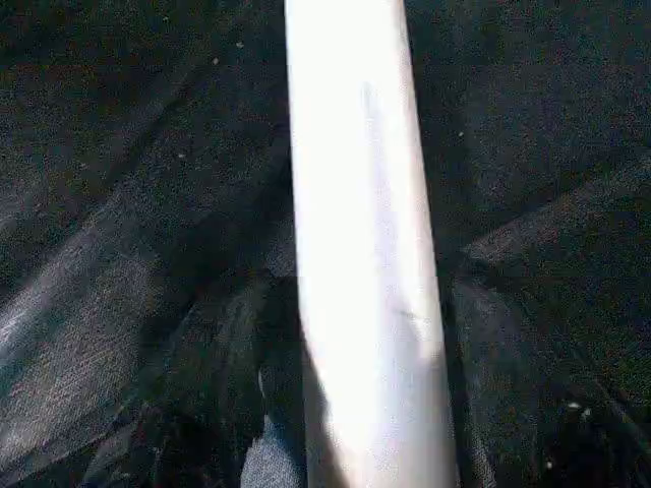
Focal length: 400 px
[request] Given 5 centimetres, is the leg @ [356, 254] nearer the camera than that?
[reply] no
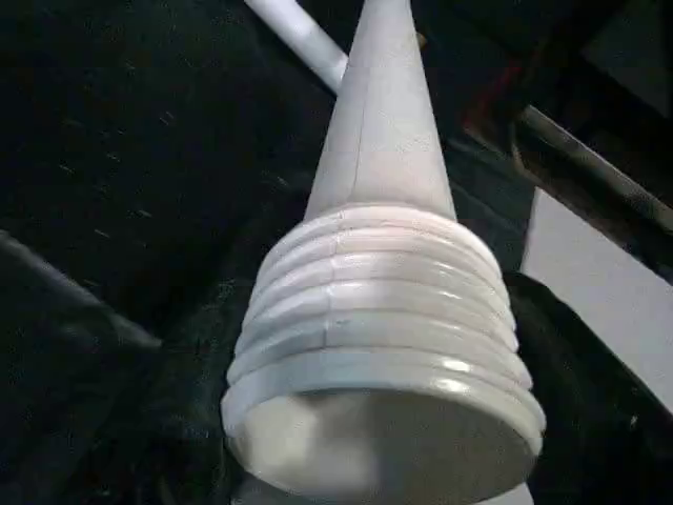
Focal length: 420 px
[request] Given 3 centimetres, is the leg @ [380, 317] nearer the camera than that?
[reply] no
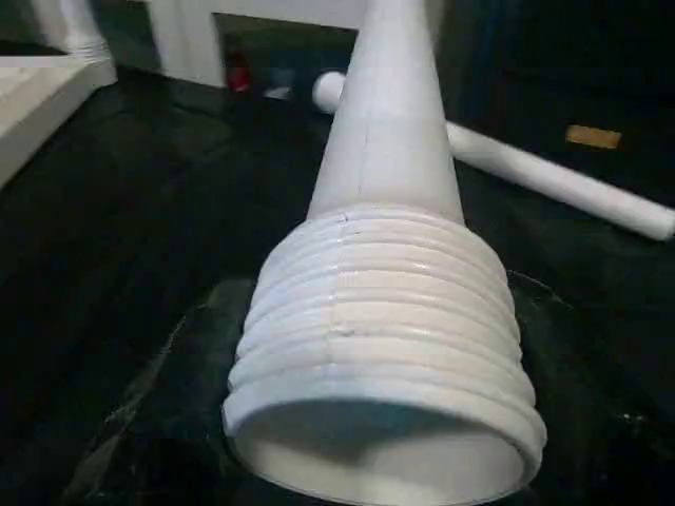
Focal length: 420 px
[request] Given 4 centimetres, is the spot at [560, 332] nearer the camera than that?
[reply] no
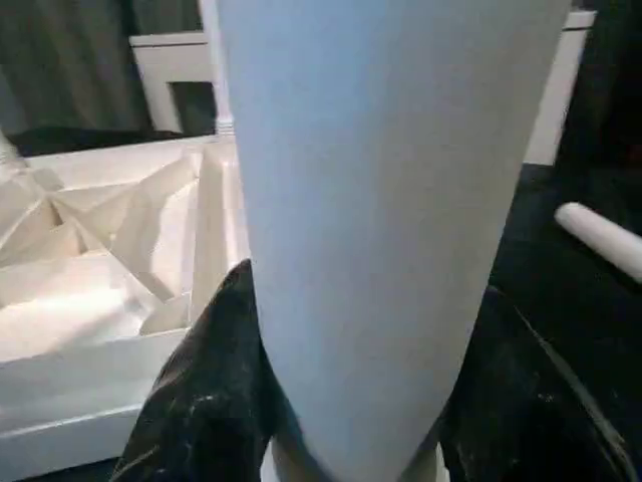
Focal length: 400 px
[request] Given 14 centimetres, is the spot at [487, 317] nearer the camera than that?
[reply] yes
